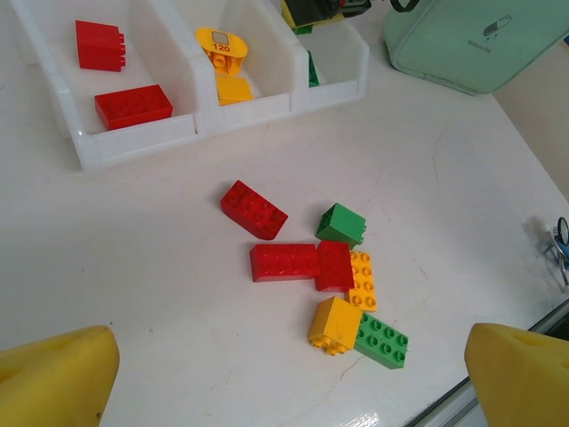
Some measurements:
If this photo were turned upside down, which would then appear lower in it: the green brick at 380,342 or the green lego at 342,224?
The green lego
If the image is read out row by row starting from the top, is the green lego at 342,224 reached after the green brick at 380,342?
No
